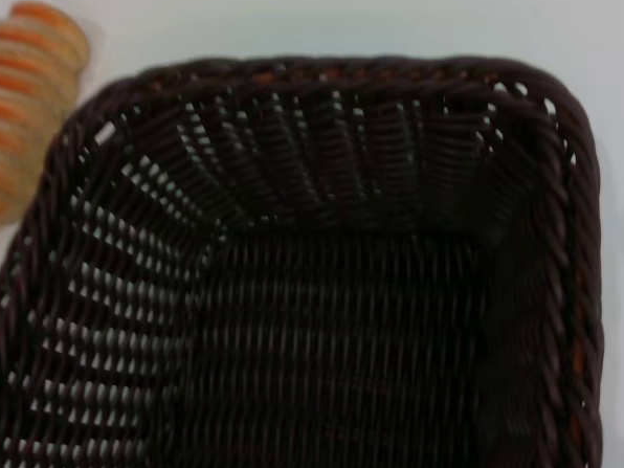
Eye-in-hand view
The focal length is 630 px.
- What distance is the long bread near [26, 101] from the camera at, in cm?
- It's 34.7 cm away.
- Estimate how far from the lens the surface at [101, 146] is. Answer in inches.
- 9.9 in or so.
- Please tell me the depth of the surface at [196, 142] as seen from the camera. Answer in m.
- Depth: 0.262 m.
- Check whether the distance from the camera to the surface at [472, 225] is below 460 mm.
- yes
